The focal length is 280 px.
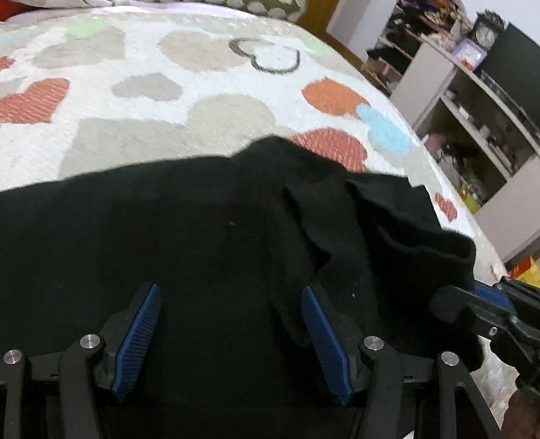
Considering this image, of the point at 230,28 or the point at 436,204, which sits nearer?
the point at 436,204

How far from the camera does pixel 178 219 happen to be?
0.444ft

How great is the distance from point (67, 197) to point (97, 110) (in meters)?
0.119

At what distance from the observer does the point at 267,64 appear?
338 millimetres

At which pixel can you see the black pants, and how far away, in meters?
(143, 251), 0.119 meters

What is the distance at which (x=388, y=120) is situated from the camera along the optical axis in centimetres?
35.8

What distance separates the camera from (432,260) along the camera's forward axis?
0.132 metres

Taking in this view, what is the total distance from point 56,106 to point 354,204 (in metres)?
0.254

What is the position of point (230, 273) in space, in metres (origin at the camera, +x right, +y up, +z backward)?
(-0.019, -0.026, -0.131)

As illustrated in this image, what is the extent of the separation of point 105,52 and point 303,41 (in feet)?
1.219

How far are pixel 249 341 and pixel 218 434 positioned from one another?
4.4cm

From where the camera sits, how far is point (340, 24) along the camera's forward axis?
97.96 inches

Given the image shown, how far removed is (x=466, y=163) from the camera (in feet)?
4.249

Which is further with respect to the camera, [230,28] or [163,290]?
[230,28]

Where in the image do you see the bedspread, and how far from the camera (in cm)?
(125,74), 23.2 cm

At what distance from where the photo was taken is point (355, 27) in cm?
232.3

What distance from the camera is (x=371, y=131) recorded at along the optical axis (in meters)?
0.317

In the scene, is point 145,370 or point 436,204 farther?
point 436,204

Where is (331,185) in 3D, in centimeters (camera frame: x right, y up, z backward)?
(4.0, 2.2, -17.8)
